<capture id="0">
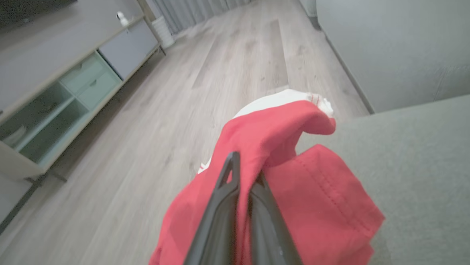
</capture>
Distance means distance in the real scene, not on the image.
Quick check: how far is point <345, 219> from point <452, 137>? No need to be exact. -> 0.23 meters
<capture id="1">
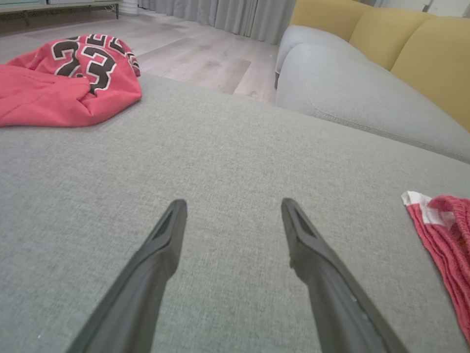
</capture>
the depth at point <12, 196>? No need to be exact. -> 0.17 meters
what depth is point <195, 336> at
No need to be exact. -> 0.13 meters
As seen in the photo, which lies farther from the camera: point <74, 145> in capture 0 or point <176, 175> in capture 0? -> point <74, 145> in capture 0
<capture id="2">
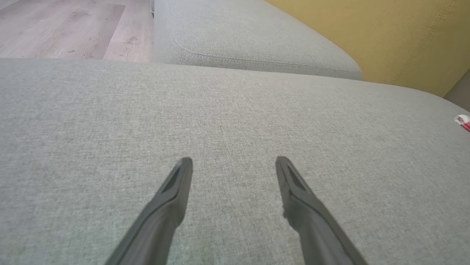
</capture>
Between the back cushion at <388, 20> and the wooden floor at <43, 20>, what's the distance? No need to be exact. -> 1.78 meters
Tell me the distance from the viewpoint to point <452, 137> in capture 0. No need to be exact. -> 0.21 meters
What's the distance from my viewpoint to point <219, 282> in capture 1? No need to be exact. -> 0.15 meters
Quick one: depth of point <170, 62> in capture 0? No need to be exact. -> 2.31 meters
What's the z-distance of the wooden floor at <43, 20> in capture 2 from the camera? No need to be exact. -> 1.26 meters
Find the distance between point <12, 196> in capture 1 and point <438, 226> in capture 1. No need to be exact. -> 0.35 meters
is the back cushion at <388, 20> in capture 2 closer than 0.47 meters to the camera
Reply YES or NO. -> NO
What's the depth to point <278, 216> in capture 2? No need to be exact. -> 0.12 meters
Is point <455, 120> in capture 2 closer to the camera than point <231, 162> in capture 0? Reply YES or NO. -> NO
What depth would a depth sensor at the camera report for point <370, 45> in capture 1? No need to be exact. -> 1.81 meters
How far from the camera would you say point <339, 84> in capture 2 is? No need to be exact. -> 0.34 meters
